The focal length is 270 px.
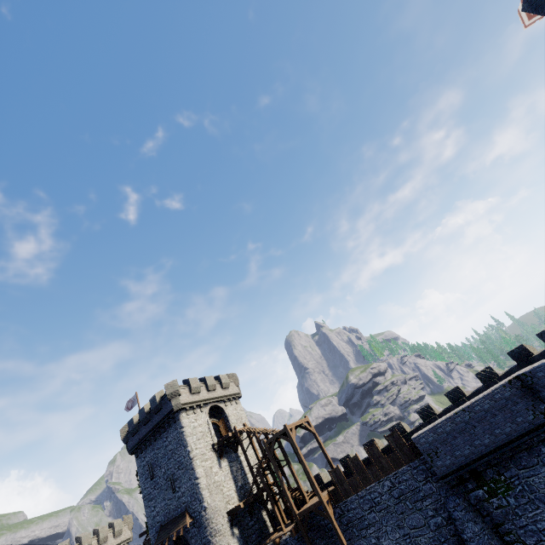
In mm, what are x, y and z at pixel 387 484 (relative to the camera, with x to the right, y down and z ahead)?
(8630, 15944, 20531)

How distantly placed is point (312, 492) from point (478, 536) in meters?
13.7

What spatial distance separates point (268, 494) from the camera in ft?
82.2

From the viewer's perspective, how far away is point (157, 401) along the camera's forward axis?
31109 mm

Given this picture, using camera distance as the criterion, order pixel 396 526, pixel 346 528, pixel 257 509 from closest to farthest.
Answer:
pixel 396 526 < pixel 346 528 < pixel 257 509

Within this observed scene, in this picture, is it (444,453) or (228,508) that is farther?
(228,508)

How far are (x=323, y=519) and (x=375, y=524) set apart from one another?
4383mm

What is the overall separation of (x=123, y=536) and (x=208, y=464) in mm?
29715

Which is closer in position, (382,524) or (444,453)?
(444,453)

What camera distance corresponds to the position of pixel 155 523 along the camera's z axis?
93.6ft

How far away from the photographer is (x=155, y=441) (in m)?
31.3

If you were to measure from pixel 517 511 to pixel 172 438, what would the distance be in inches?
1150

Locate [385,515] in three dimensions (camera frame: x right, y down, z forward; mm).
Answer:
(8352, 17997, 20172)

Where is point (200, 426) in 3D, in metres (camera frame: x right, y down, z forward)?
(-8.08, 17.27, 30.61)

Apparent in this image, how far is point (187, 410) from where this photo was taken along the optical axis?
30625mm

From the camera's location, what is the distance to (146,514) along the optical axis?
2952 centimetres

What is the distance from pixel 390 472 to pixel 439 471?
353cm

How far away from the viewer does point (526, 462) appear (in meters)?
16.6

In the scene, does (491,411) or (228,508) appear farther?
(228,508)

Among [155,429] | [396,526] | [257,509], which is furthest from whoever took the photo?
[155,429]

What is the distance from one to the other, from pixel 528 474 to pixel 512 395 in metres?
4.52

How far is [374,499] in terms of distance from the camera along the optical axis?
20797mm

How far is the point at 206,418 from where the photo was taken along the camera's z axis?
3186cm
